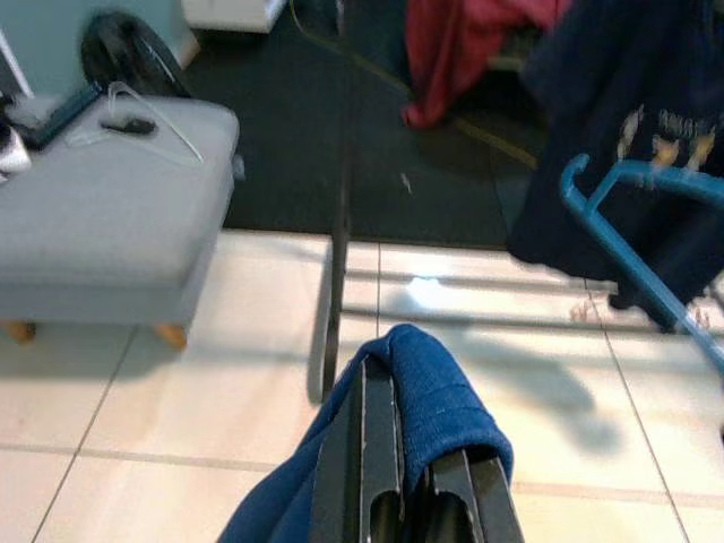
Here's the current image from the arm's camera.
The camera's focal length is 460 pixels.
blue cloth position in the image ... [436, 390]
the point at [3, 380] distance from viewpoint (inches) ... 37.8
